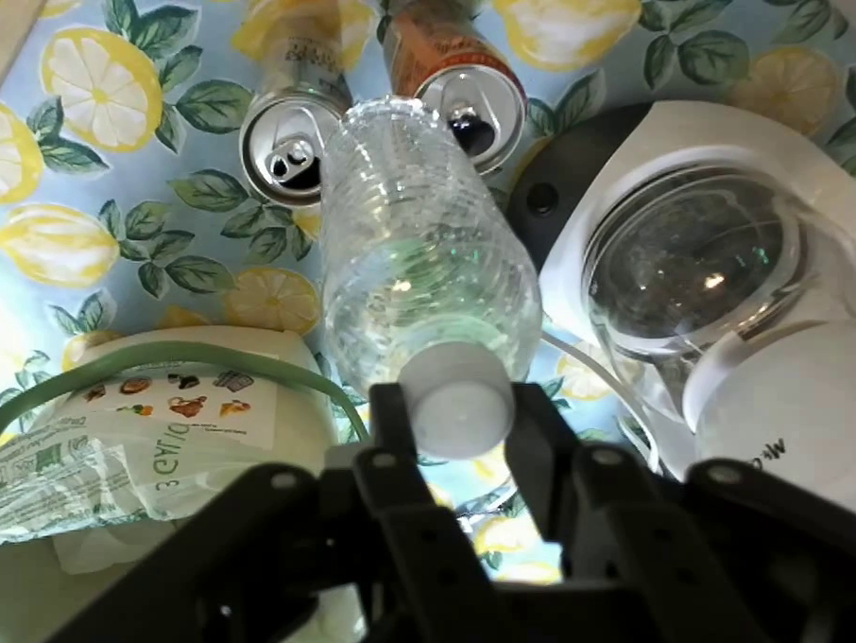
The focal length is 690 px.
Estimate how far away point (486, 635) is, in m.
0.076
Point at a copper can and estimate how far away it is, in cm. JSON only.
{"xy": [450, 72], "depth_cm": 30.9}
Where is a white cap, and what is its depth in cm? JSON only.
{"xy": [454, 381], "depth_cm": 16.6}
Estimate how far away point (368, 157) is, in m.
0.250
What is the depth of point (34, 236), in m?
0.516
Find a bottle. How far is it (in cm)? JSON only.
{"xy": [429, 272], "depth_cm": 19.7}
